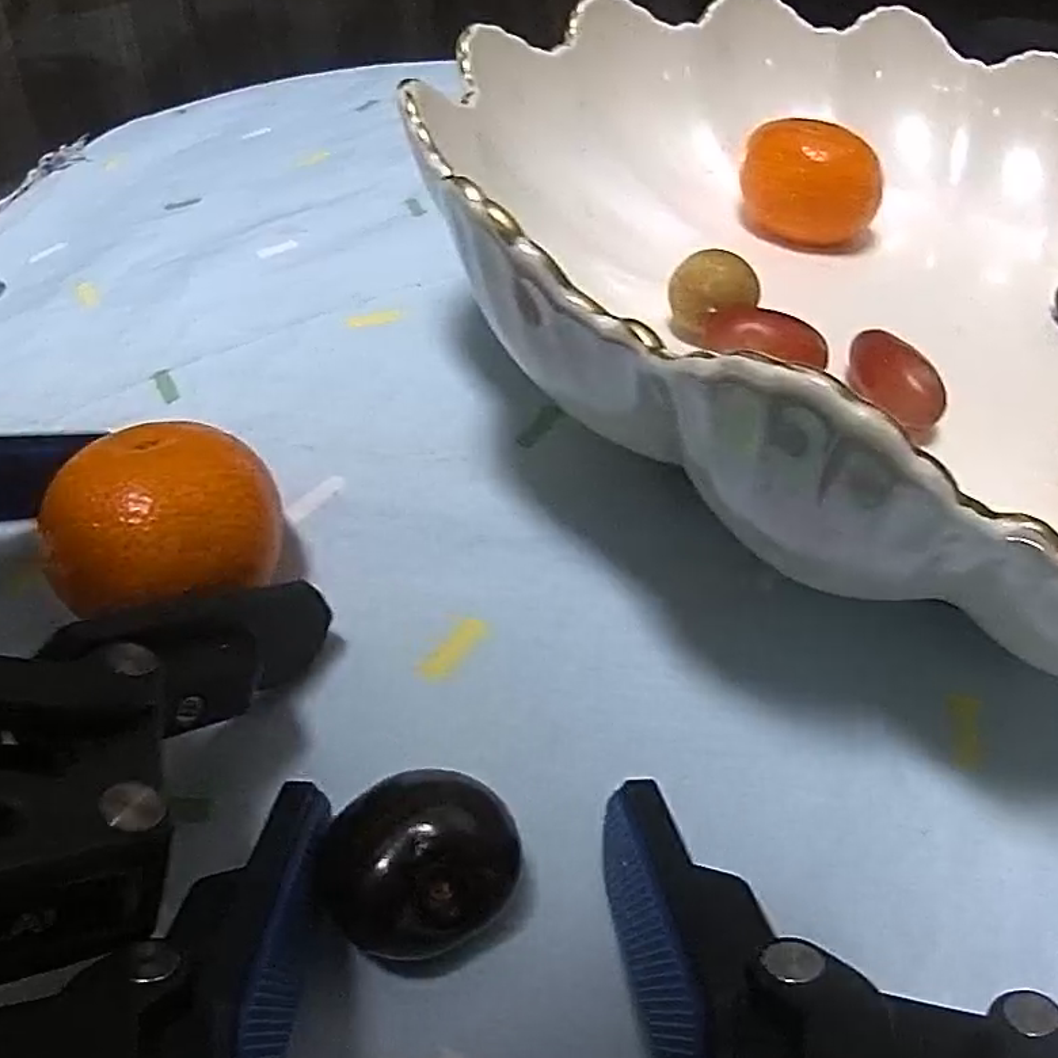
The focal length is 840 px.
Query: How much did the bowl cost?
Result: Can't tell from the photo.
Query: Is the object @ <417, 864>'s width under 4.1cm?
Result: Yes.
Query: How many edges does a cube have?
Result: Twelve edges.
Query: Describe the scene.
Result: A white, gold-rimmed scalloped bowl holding small orange, red and yellowish fruits sits on a light blue surface dotted with colored dashes. Outside the bowl are an orange citrus fruit and a shiny dark round fruit. Black gripper parts, some with blue pads, reach in from the left and bottom.
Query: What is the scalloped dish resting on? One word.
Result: Table
